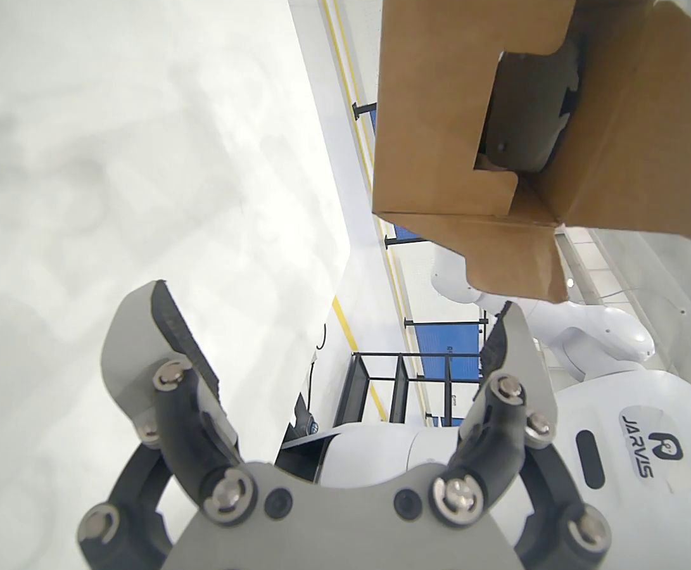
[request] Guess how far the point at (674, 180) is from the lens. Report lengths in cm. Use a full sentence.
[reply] The point at (674, 180) appears at a camera distance of 9.0 centimetres.
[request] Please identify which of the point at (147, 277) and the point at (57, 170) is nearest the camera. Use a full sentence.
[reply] Of the point at (147, 277) and the point at (57, 170), the shallower in depth is the point at (57, 170).
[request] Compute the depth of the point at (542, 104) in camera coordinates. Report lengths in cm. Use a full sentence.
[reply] The point at (542, 104) lies at roughly 11.9 centimetres from the camera.
